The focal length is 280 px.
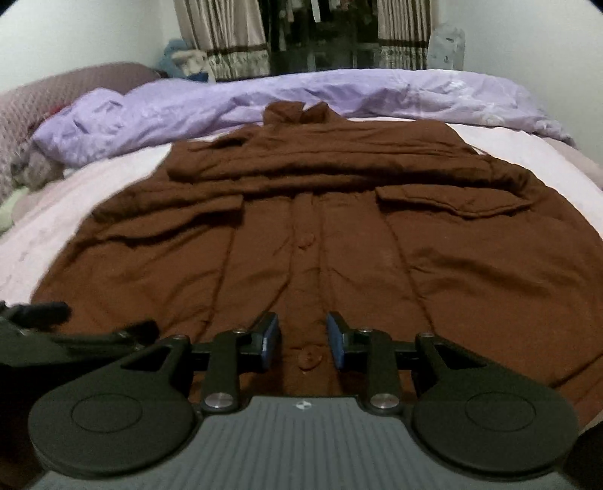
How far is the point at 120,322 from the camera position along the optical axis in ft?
0.539

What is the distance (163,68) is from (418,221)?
2786 mm

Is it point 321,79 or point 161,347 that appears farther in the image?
point 321,79

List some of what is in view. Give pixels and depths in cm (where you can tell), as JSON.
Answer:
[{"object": "dark window", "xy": [320, 38]}, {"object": "button", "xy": [306, 358], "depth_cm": 14.0}]

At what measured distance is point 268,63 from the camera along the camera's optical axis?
2.130 meters

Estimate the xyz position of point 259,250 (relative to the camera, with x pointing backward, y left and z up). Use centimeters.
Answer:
(-21.7, 3.5, 0.2)

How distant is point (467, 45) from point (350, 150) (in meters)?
2.539

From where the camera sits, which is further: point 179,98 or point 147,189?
point 179,98

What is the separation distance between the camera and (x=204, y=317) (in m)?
0.164

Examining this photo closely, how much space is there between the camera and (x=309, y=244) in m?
0.216

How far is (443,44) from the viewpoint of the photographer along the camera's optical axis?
1.771 meters

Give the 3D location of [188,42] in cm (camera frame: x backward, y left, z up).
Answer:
(-206.5, 116.6, 211.9)

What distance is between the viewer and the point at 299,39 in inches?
106.60

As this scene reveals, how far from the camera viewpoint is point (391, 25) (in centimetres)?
185.0

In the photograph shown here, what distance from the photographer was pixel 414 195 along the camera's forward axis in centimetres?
24.2

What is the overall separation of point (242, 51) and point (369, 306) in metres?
2.669

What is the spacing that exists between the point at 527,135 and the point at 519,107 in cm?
25.4

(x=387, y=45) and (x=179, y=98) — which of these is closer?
(x=179, y=98)
